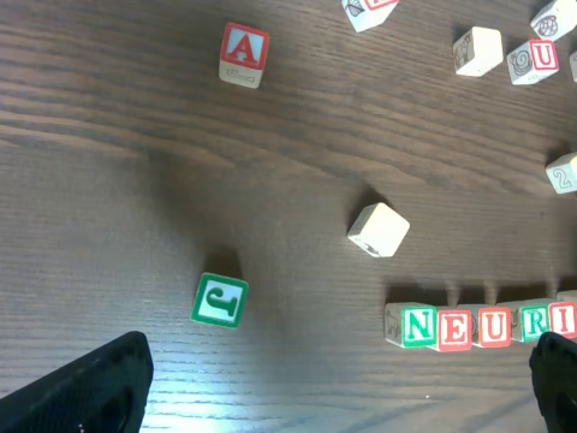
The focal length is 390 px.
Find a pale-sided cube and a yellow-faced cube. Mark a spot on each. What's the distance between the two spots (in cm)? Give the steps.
Pale-sided cube: pixel (477, 48), depth ≈ 33.4 cm
Yellow-faced cube: pixel (573, 172), depth ≈ 35.7 cm
Difference across the image ≈ 14.2 cm
Depth difference = 35.7 - 33.4 = 2.3 cm
Straight-line distance = √(difference across the image² + depth difference²) = √(14.2² + 2.3²) = 14.4 cm
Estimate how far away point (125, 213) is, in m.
0.263
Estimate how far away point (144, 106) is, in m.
0.275
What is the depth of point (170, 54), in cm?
28.4
